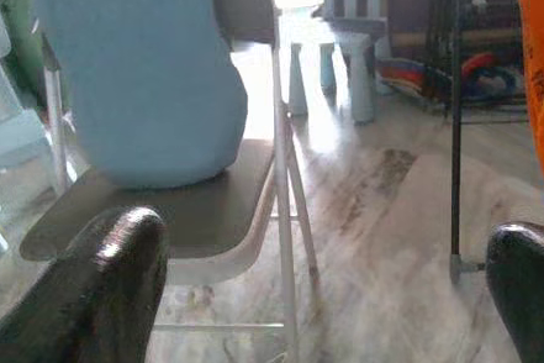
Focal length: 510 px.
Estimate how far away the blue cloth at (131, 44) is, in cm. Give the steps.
Real size ≈ 25.9 cm
Endpoints: (62, 65), (214, 20)
Size in pixels = sqrt((214 - 62)^2 + (65 - 20)^2) = 159 px
Distance = focal length * real size / size in pixels = 510 * 25.9 / 159 = 83.1 cm
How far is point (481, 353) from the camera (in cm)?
97.3
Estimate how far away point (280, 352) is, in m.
1.033
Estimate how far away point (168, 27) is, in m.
0.777
